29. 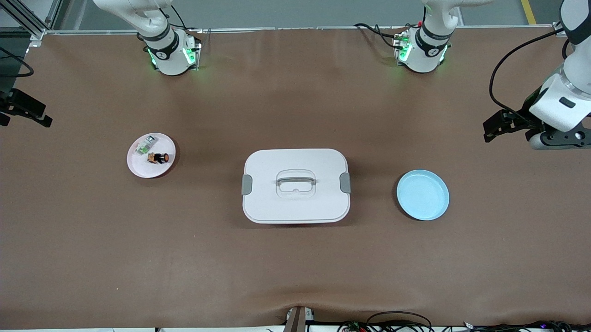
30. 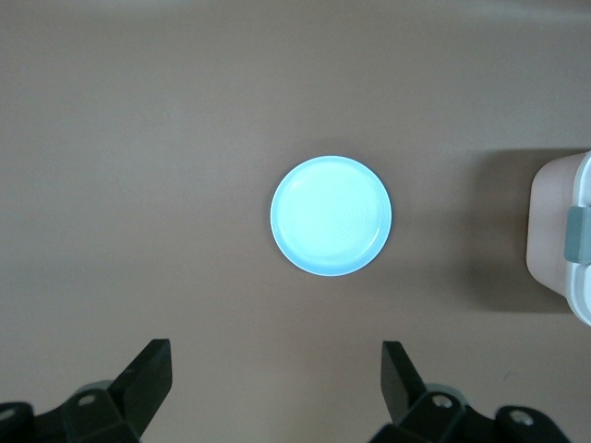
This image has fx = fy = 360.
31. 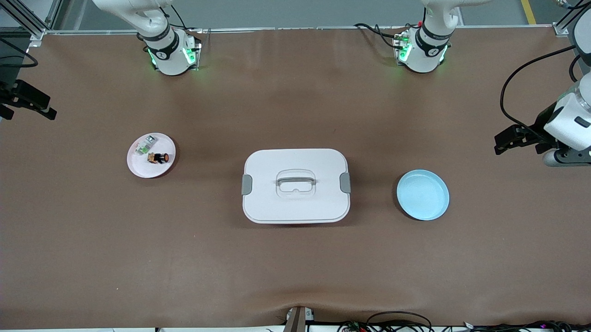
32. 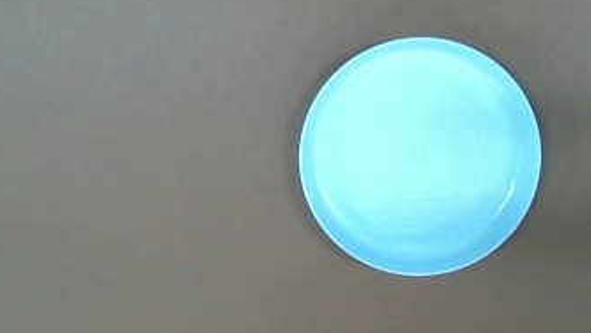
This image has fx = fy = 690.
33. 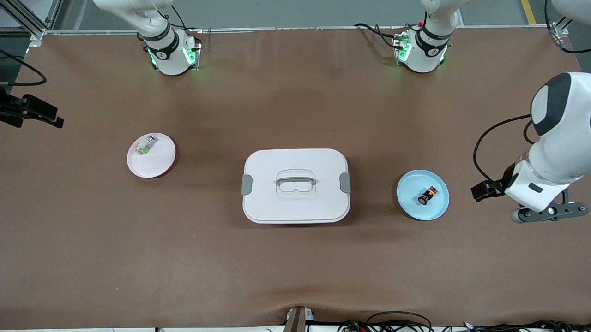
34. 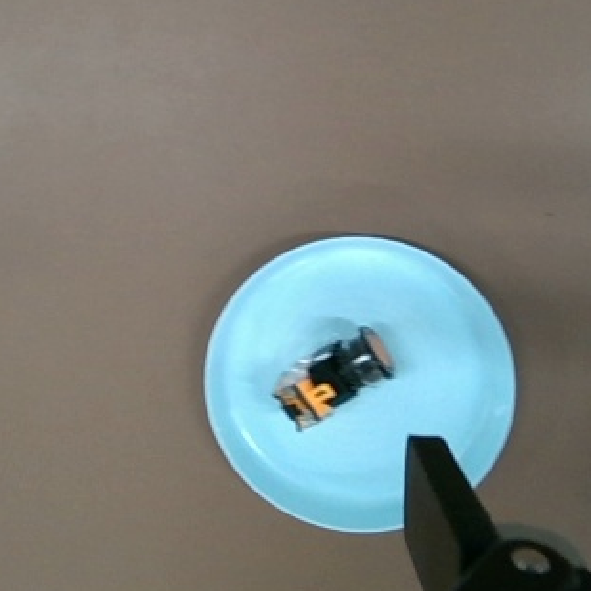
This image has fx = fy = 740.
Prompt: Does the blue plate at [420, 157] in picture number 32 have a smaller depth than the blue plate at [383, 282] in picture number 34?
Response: No.

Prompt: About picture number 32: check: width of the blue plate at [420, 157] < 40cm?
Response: Yes.

